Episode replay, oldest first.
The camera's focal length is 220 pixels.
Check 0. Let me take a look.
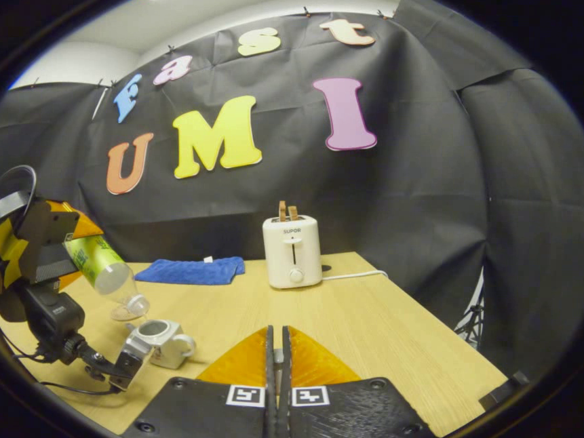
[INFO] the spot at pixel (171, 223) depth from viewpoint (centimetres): 74
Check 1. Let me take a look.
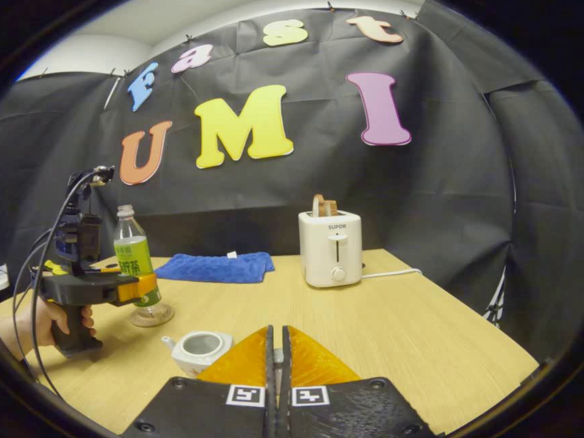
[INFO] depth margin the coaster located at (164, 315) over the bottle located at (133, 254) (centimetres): 4
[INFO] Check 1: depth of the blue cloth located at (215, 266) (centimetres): 59
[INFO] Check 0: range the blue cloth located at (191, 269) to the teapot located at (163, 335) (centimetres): 46
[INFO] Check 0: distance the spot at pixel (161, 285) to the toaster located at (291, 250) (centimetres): 40
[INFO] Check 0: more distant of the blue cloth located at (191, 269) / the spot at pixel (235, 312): blue cloth located at (191, 269)
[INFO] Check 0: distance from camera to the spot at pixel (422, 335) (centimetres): 22
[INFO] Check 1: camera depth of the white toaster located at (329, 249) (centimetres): 44
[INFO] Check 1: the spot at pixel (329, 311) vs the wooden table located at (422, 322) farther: spot at pixel (329, 311)
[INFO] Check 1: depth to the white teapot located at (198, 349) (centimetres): 17
